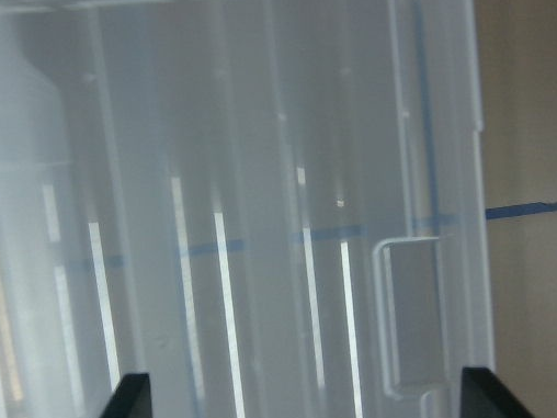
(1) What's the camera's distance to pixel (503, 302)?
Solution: About 47.0 cm.
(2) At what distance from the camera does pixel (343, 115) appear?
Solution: About 43.9 cm.
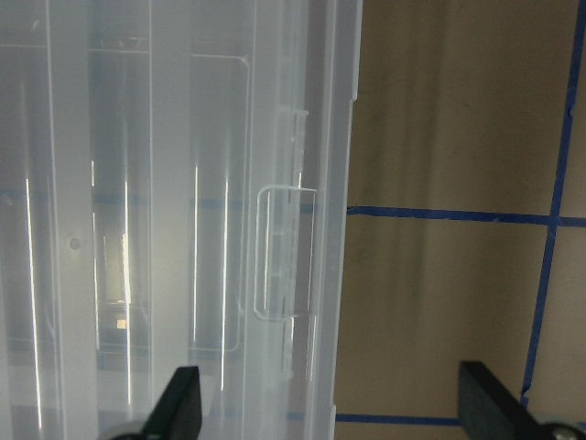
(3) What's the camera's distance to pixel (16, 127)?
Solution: About 42.3 cm.
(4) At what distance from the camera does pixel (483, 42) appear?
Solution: About 42.1 cm.
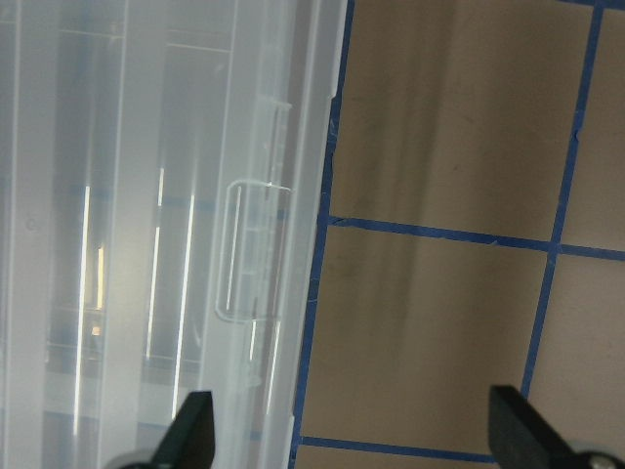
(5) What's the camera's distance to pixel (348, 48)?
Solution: About 42.8 cm.
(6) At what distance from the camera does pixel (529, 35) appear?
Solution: About 42.9 cm.
